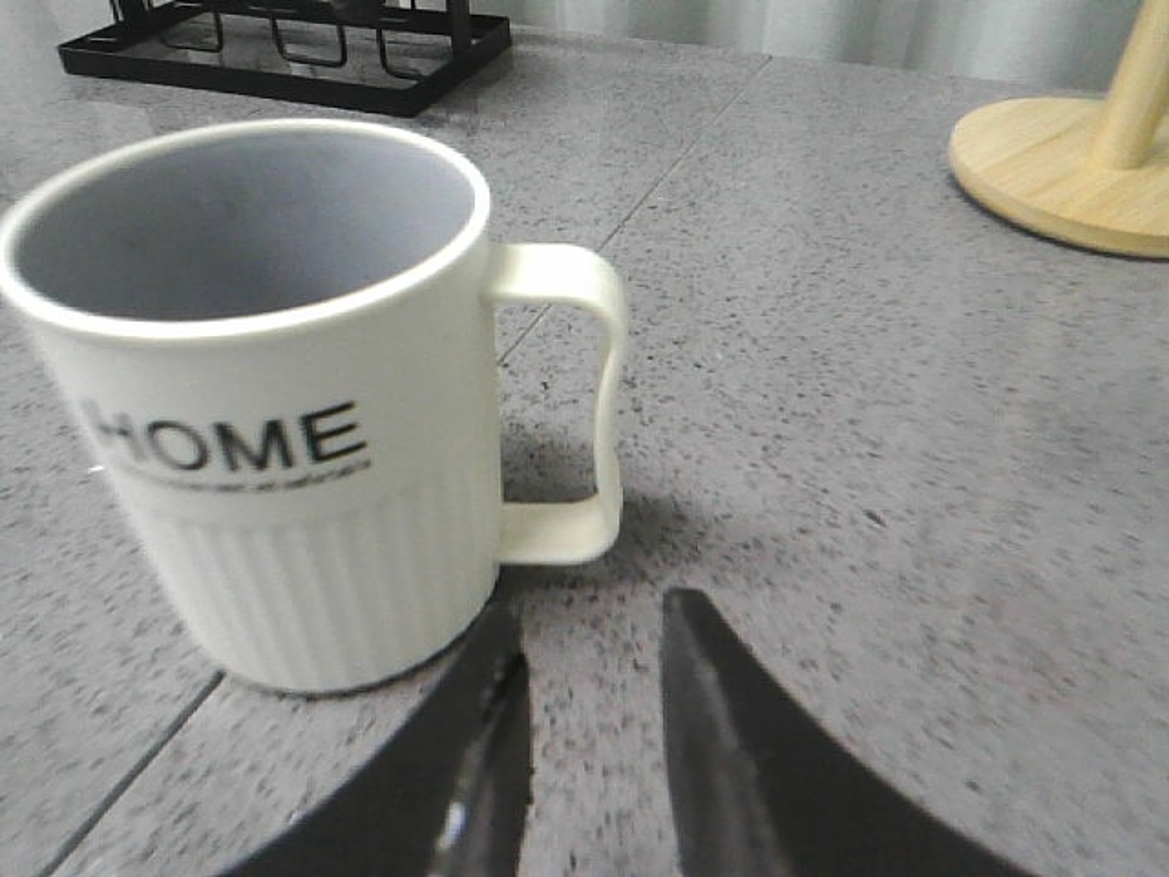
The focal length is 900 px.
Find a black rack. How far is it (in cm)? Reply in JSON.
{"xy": [189, 44], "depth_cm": 52.9}
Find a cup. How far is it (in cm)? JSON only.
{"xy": [311, 412], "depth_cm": 14.1}
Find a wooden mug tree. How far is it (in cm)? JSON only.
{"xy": [1073, 169], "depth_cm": 36.2}
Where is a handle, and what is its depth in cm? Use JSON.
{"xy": [534, 273], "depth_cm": 16.1}
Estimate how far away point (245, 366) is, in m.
0.132
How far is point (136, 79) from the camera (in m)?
0.490
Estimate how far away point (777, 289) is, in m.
0.320
